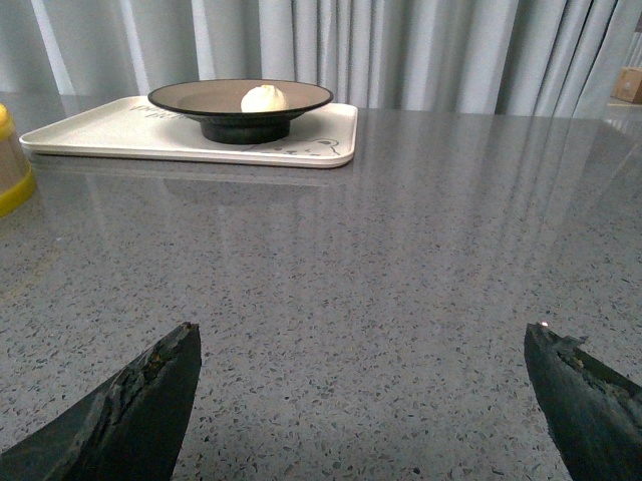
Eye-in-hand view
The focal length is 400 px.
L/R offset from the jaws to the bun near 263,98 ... Left by 3.1 inches
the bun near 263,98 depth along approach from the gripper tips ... 16.4 inches
